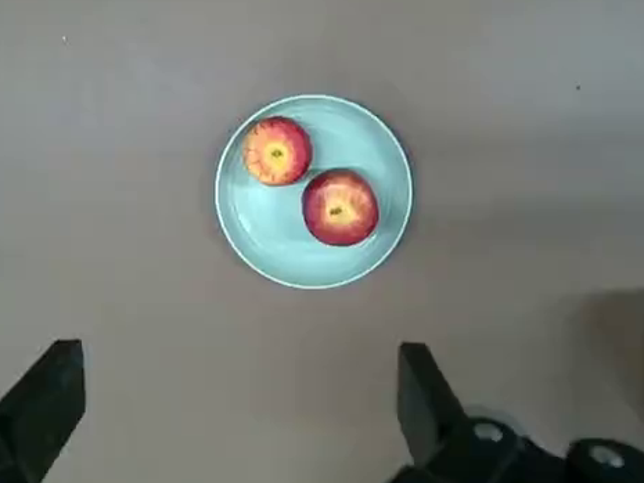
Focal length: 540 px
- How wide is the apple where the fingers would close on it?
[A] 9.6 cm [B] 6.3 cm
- B
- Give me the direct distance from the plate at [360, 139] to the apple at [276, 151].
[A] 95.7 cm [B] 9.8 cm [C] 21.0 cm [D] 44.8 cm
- B
